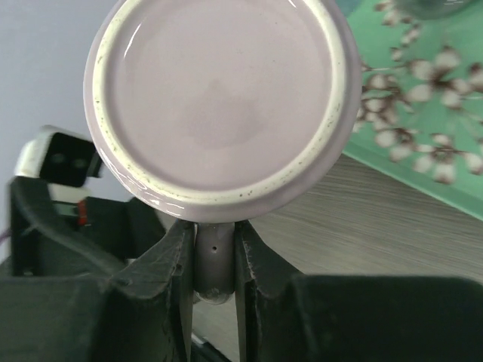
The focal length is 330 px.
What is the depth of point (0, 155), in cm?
56.5
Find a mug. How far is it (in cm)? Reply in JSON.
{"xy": [223, 78], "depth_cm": 11.3}
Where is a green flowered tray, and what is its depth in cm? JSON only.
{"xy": [449, 132], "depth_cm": 26.5}
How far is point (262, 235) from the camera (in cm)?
41.9
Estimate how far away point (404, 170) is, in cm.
28.8
